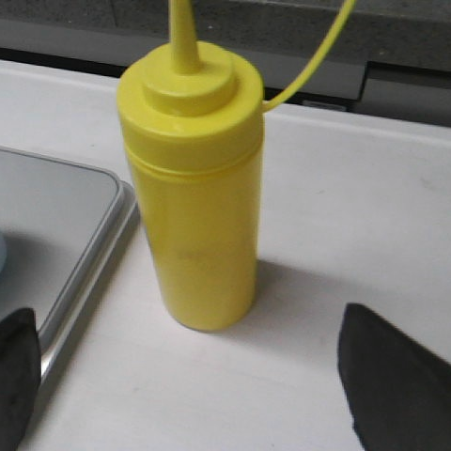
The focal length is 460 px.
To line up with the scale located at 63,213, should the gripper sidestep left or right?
left
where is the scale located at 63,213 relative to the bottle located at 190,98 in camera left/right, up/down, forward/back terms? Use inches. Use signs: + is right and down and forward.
[-3.4, 1.6, 5.9]
